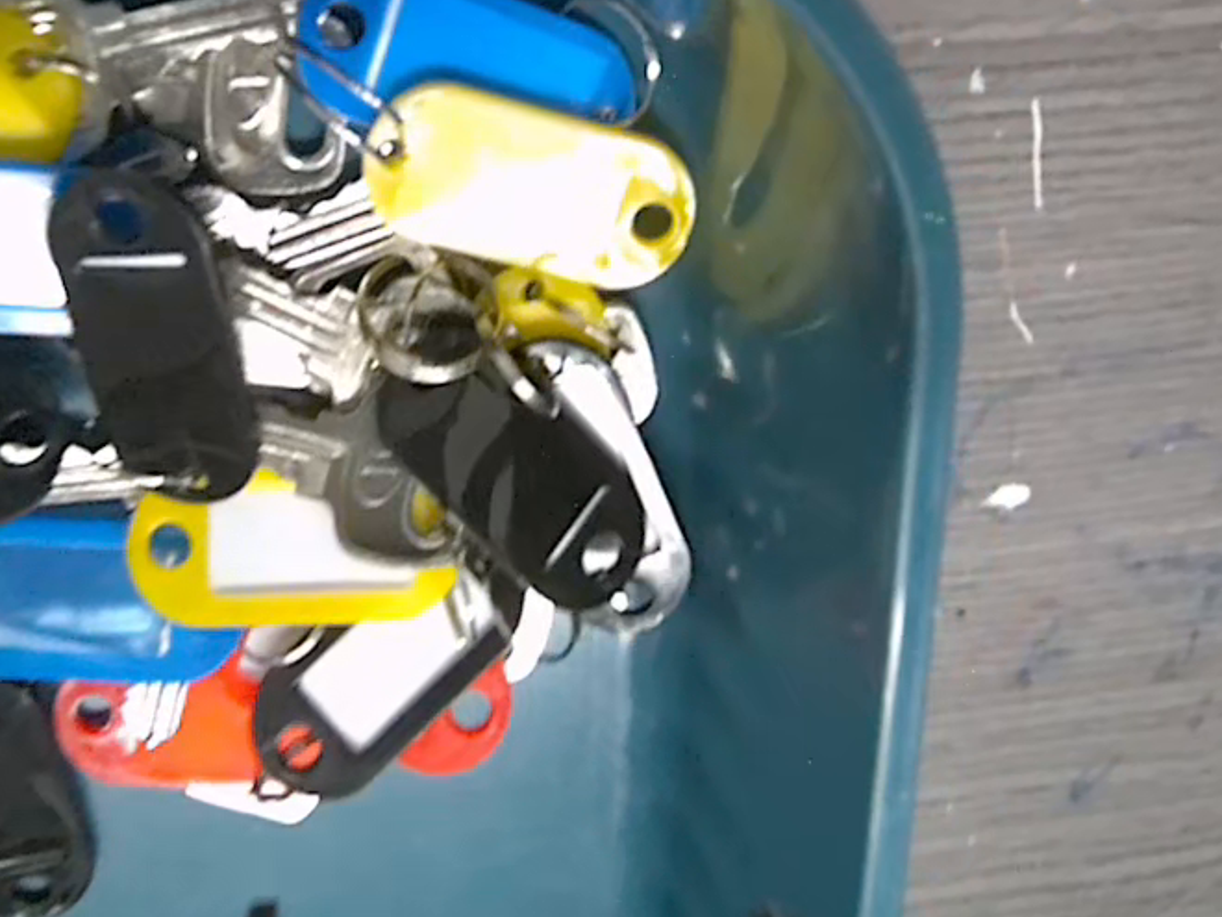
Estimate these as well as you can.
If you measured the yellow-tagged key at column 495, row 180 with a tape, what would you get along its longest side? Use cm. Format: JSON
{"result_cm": 4.7}
